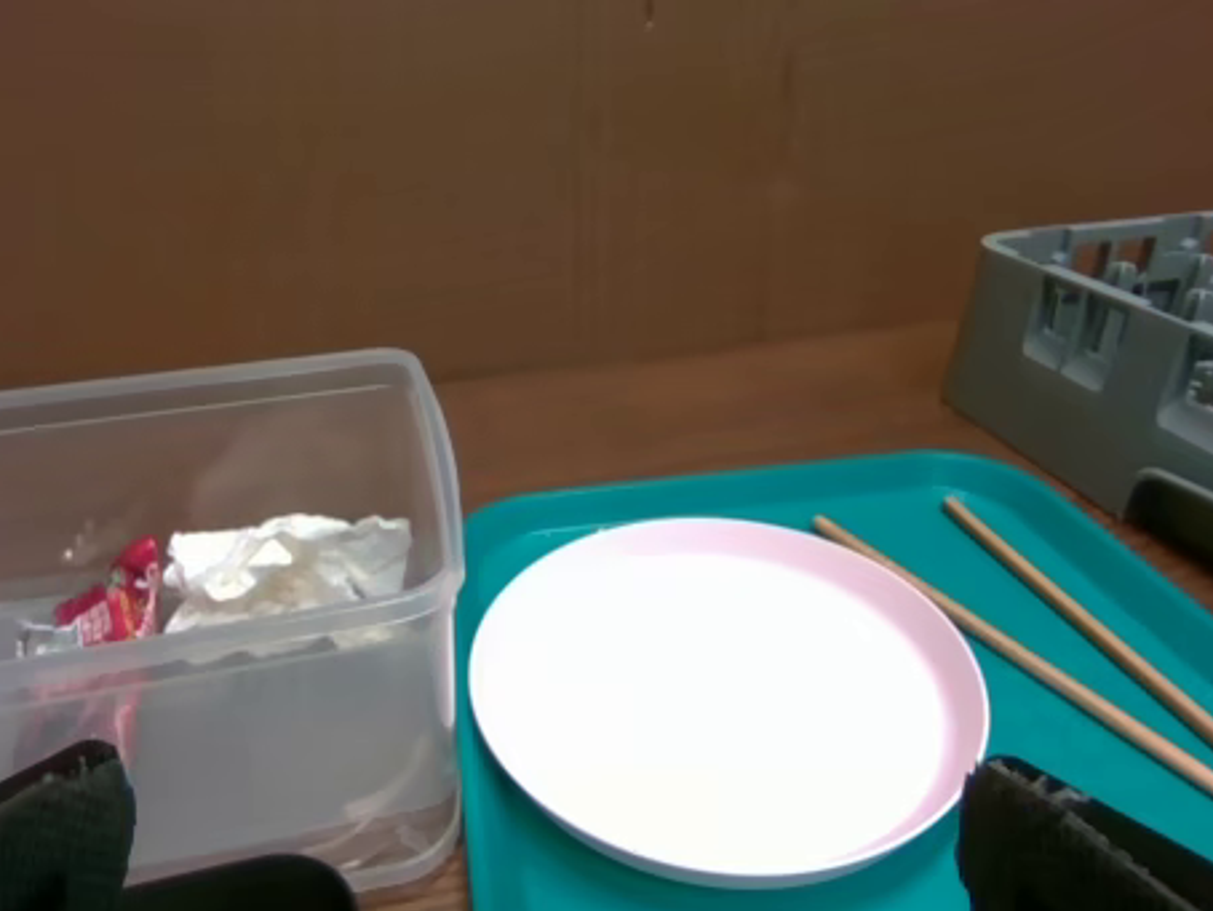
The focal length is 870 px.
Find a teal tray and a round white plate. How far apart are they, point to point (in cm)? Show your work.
Teal tray: at (567, 906), depth ≈ 26.5 cm
Round white plate: at (728, 693), depth ≈ 33.5 cm
Offset in the image plane ≈ 8.0 cm
Depth offset = 33.5 − 26.5 = 7.0 cm
Distance = √(offset in the image plane² + depth offset²) = √(8.0² + 7.0²) = 10.6 cm
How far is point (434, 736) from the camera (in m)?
0.269
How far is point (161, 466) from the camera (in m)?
0.384
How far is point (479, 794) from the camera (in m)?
0.291
